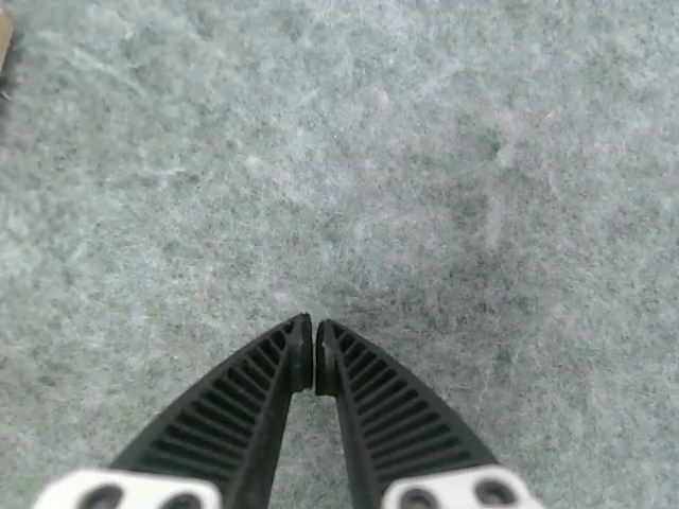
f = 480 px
The 3D distance between point (540, 109) and point (544, 285) comes to 7.1 cm.
Comparing how far point (179, 422) and point (540, 109) are from the camera, the nearer is point (179, 422).
Relative to the camera, point (661, 264) sits at a depth of 19.2 cm.
